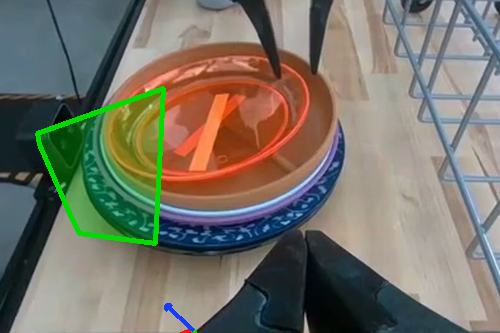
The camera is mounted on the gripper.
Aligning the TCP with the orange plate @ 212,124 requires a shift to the left.
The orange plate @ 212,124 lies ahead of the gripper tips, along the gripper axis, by 22.9 cm.
